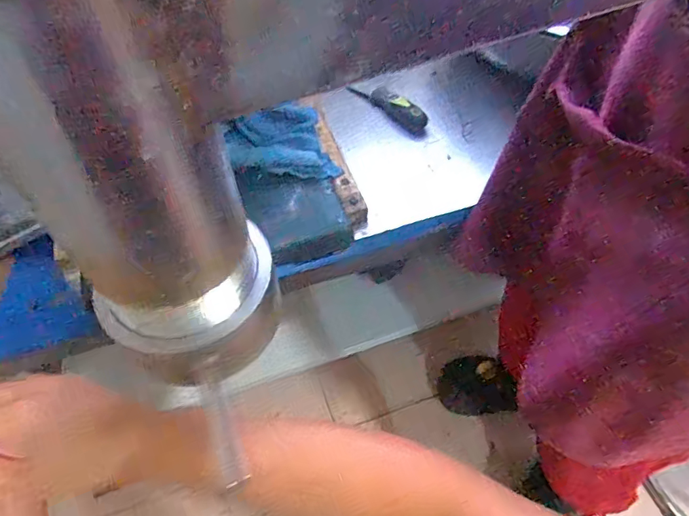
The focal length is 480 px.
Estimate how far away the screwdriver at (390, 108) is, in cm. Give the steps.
Opposite edges: (348, 86), (420, 136)
Real size across the view ≈ 13.0 cm
Apparent size = √((420 - 348)² + (136 - 86)²) = 88 px
Distance from the camera = focal length × real size / apparent size = 480 × 13.0 / 88 = 70.9 cm
